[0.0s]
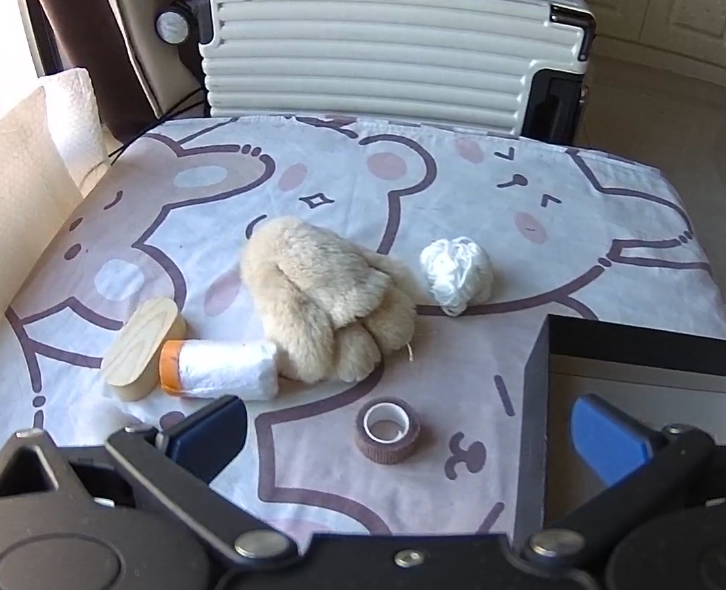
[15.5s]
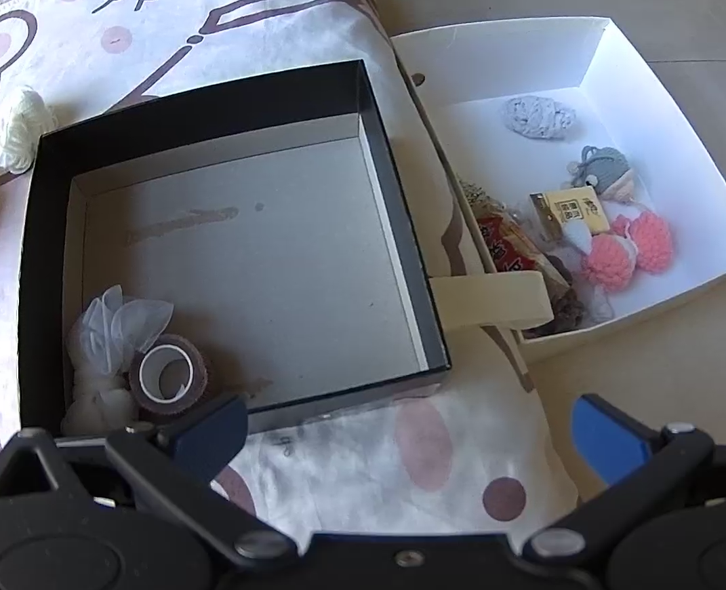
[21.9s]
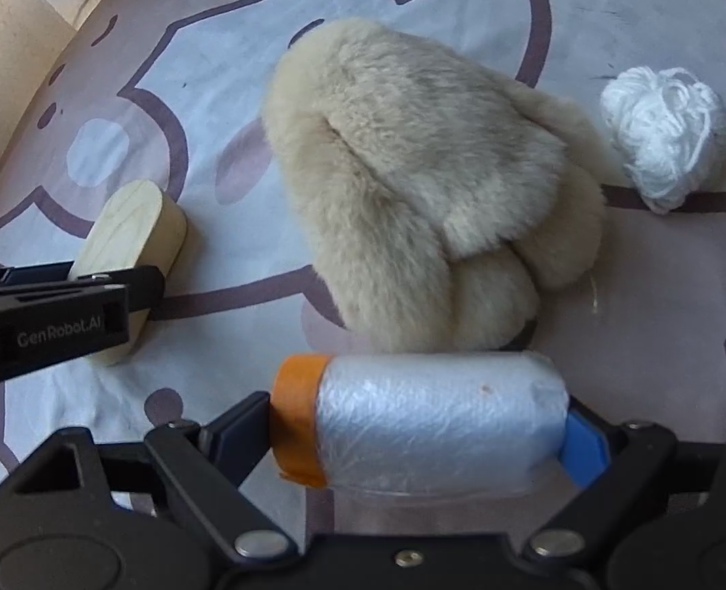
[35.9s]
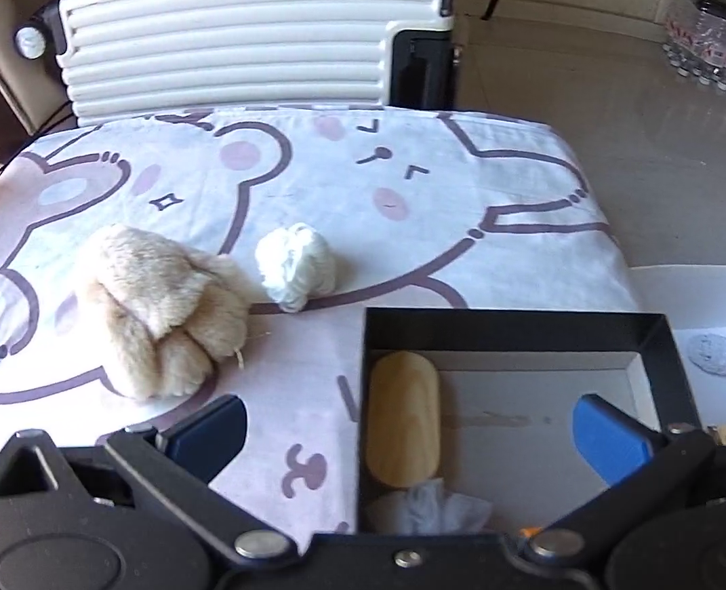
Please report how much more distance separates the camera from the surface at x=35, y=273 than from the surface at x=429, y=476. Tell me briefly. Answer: Roughly 11 cm farther from the camera.
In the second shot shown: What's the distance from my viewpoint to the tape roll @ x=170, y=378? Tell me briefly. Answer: I'd estimate 23 cm.
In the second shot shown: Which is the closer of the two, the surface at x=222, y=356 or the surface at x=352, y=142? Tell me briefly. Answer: the surface at x=222, y=356
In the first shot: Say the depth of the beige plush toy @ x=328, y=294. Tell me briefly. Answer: Looks like 34 cm.
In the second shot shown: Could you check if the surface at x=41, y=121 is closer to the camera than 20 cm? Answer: no
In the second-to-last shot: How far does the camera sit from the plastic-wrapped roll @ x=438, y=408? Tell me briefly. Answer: 11 cm.
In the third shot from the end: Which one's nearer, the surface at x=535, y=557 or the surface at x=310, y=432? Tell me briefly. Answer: the surface at x=535, y=557
